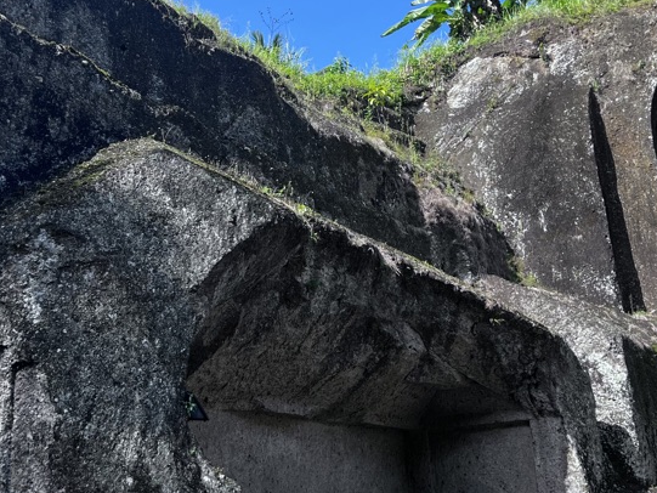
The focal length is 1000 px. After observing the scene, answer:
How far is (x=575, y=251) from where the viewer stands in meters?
9.75

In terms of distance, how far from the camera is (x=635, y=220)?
34.0ft

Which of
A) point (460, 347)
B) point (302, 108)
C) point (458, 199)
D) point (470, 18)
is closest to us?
point (460, 347)

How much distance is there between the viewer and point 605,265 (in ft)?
31.5

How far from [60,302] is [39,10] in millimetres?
2562

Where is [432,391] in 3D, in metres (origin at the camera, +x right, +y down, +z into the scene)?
(0.73, 1.01, 7.01)

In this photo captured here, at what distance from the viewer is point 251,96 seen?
24.0 ft

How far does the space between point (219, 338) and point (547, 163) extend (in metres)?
5.99

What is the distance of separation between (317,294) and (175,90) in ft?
6.70

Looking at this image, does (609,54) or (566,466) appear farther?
(609,54)

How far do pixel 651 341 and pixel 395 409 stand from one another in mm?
2894

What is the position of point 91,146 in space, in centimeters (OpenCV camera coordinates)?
(-123, -52, 519)

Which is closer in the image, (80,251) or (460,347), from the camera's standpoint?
(80,251)

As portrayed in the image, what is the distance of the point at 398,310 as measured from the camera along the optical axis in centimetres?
598

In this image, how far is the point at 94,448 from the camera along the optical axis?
12.1 feet

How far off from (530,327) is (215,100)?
2664 mm

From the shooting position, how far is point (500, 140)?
10.6 meters

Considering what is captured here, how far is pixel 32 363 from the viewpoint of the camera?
3.73m

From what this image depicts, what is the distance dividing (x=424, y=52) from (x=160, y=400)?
882cm

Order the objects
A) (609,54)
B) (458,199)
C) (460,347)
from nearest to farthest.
(460,347), (458,199), (609,54)

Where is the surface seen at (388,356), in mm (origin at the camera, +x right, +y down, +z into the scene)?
(366, 672, 6147)

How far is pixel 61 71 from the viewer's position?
5248 millimetres

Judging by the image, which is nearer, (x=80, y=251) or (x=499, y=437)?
(x=80, y=251)
